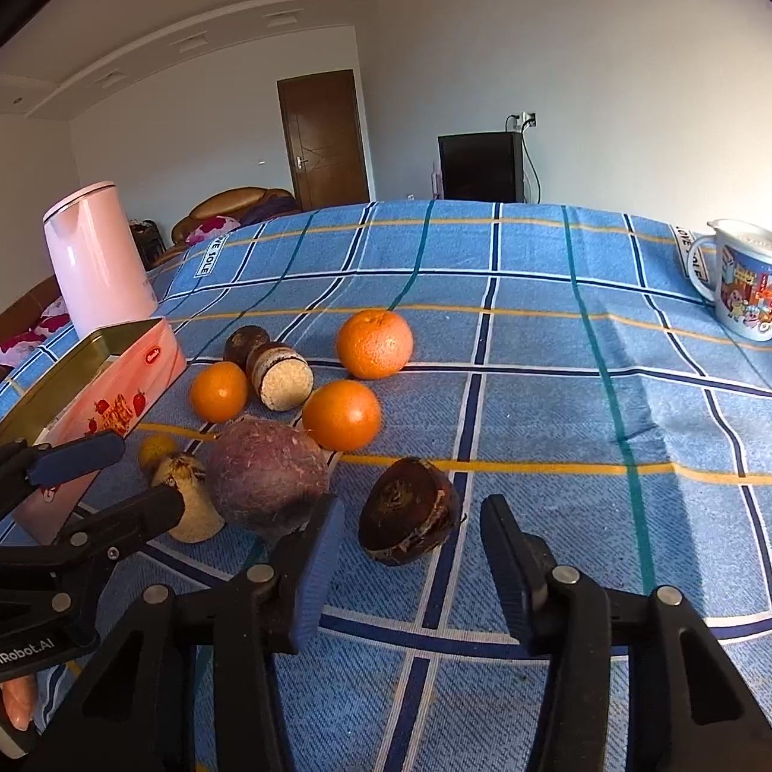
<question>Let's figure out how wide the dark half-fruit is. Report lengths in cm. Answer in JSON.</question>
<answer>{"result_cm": 3.9}</answer>
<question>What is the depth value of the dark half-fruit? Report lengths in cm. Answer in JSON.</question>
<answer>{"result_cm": 11.8}</answer>
